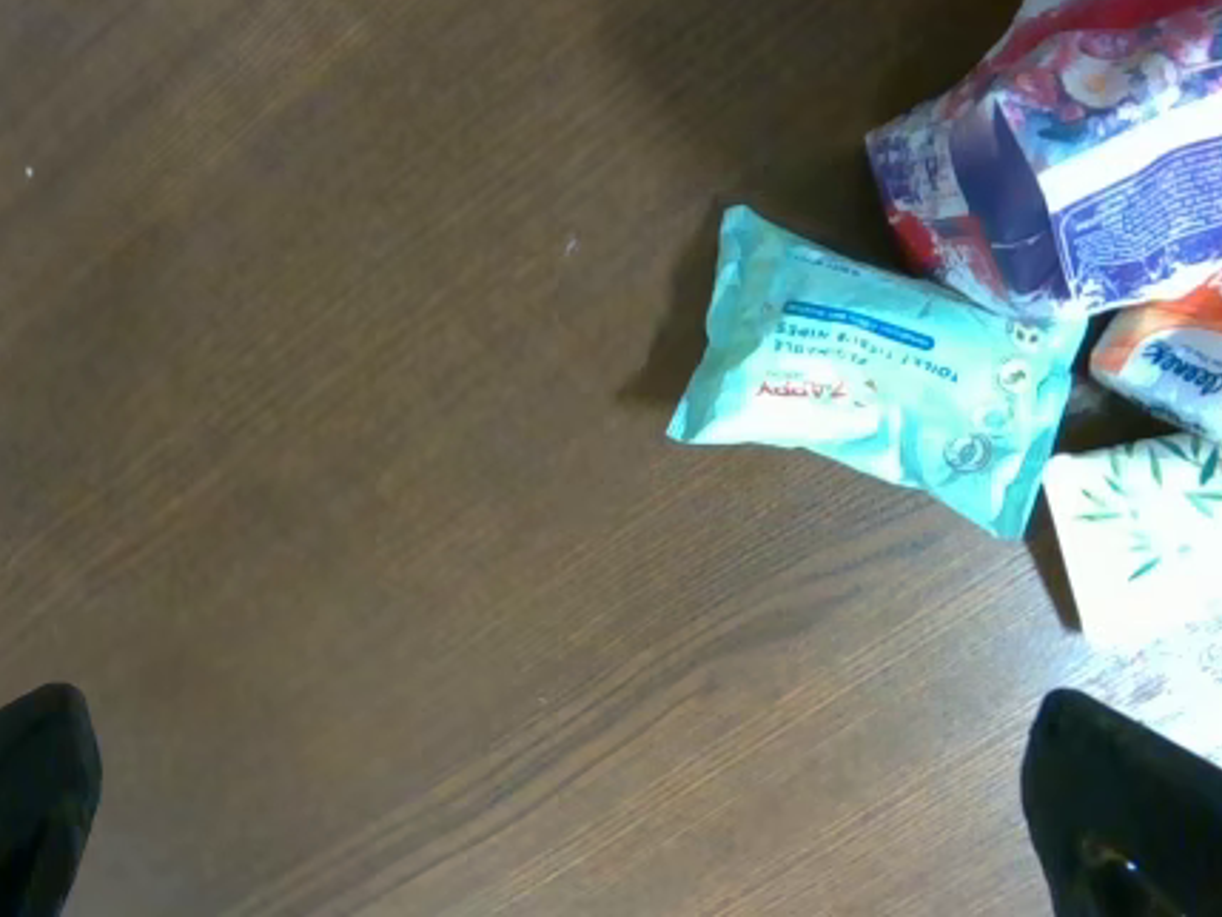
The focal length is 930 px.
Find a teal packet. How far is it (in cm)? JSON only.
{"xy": [864, 371], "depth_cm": 30.4}
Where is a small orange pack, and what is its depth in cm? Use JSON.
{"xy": [1214, 357], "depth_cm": 28.1}
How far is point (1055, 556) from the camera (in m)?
0.332
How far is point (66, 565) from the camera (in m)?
0.375
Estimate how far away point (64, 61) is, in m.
0.364
